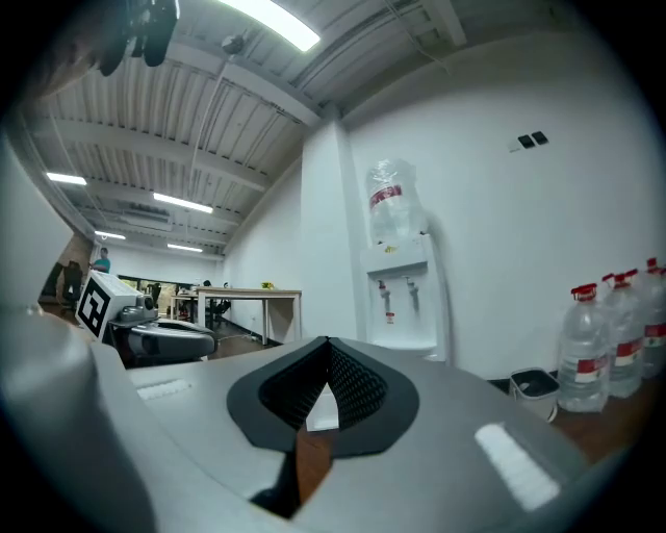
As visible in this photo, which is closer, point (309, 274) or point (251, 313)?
point (309, 274)

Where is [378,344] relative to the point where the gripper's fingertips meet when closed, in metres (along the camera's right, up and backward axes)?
(0.198, -0.280, -0.473)

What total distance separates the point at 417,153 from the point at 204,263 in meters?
6.238

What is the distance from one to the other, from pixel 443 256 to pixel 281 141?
269.2cm

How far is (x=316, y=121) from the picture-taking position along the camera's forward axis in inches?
60.76

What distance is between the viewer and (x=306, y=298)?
4.075 feet

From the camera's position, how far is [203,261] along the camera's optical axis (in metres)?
4.549

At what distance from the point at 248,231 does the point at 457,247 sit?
12.497 feet

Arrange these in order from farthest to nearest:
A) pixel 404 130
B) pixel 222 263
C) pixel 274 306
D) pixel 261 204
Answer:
pixel 222 263, pixel 261 204, pixel 274 306, pixel 404 130

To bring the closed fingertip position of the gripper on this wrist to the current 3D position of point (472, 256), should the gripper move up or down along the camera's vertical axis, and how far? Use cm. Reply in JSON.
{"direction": "up", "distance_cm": 8.1}

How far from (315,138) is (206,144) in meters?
1.926

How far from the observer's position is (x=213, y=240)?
4.490 m

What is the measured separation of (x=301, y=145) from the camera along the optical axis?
2108 millimetres

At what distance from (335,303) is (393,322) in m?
0.491

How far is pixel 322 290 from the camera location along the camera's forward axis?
112.3 centimetres

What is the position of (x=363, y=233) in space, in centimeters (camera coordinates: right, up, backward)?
(24.9, 21.4, -117.7)

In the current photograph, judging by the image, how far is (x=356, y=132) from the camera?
1.434 m

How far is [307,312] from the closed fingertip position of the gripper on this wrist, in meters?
1.174

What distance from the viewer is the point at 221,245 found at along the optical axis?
490.0cm

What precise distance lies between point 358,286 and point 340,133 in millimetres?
1560

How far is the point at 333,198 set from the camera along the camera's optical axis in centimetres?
117.9

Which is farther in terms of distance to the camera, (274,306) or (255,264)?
(255,264)

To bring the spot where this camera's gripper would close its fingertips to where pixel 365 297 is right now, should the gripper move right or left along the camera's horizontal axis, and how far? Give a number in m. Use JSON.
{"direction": "right", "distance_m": 0.156}

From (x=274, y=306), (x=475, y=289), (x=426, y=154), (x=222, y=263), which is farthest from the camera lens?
(x=222, y=263)

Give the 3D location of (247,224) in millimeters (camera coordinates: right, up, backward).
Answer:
(-2072, 924, -3573)

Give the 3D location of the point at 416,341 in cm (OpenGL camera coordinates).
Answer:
(31.7, -29.7, -50.3)

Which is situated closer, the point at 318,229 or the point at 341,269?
the point at 341,269
